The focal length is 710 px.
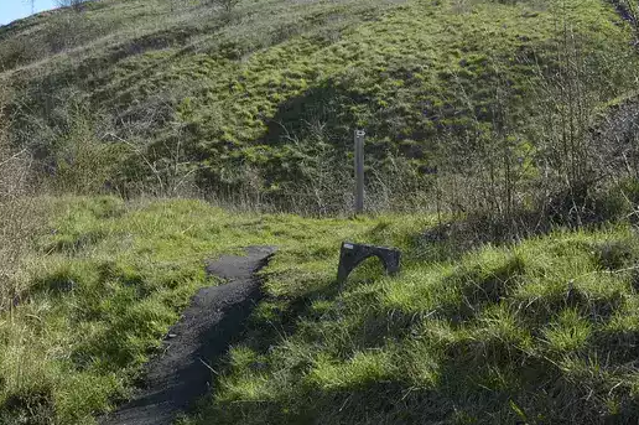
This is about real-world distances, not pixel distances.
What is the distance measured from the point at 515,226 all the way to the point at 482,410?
105 inches

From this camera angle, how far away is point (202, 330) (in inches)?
295

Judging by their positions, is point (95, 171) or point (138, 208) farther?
point (95, 171)

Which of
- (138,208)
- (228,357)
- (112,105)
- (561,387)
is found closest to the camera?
(561,387)

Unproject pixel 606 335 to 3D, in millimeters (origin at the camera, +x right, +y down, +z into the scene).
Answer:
(1834, 775, 5004)

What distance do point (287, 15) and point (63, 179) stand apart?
24.5 metres

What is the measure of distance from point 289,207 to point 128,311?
34.4ft

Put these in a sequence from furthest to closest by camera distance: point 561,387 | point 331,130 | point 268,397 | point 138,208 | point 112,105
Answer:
1. point 112,105
2. point 331,130
3. point 138,208
4. point 268,397
5. point 561,387

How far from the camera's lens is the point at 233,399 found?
5813 millimetres

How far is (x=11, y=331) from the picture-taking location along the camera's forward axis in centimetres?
765

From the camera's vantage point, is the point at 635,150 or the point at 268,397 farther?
the point at 635,150

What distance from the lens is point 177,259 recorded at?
977cm

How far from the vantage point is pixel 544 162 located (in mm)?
7565

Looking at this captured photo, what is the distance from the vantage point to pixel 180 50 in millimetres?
35212

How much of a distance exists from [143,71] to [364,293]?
93.9 ft

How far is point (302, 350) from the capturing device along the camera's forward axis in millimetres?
6147

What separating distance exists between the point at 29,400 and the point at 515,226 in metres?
4.71

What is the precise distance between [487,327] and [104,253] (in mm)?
6403

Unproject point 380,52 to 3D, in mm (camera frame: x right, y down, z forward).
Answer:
(2530, -6725, 29799)

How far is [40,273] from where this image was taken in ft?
29.6

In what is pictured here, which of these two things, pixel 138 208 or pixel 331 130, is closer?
pixel 138 208

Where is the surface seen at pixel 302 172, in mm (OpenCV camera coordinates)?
(-548, -1242, 21940)

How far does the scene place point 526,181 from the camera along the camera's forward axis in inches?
297
